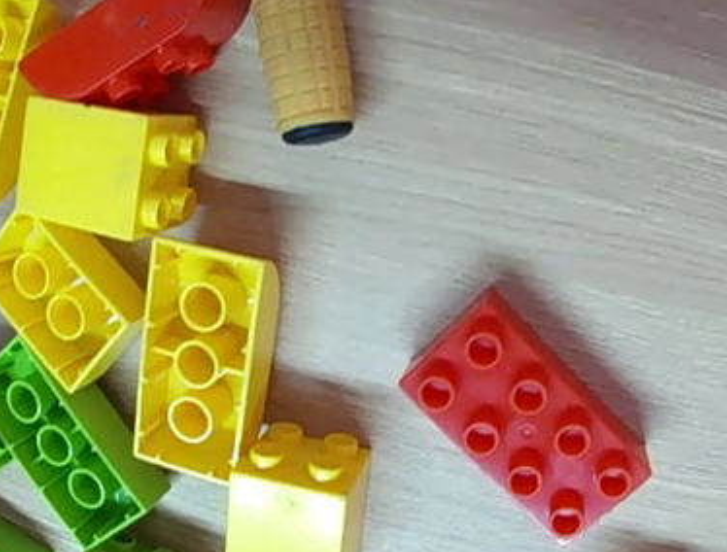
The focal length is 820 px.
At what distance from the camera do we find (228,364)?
214mm

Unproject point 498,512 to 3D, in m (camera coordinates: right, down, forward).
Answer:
(0.038, 0.068, 0.225)

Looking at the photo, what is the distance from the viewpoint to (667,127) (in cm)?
19.7

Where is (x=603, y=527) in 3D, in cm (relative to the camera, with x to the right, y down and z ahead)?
(6.8, 7.3, 22.0)

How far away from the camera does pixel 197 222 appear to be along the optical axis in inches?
9.03

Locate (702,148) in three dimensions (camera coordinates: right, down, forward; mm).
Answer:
(87, -31, 196)

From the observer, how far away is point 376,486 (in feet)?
0.76

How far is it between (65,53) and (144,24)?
0.03 metres

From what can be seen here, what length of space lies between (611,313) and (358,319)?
68 mm

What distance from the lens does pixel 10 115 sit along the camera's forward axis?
0.21 m

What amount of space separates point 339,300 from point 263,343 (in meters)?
0.02

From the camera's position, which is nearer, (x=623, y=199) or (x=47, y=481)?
(x=623, y=199)

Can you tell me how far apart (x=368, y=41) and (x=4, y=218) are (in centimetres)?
13.0

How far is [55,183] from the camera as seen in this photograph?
7.99 inches

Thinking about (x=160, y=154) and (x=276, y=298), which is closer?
(x=160, y=154)

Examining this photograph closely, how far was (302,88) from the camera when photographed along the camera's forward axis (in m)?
0.19

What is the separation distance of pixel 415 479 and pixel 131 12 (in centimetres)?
14.7

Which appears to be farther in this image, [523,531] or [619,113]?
[523,531]

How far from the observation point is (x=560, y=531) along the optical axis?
0.650 feet

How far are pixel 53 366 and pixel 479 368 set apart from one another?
0.12m

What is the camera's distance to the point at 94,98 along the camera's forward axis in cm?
20.0
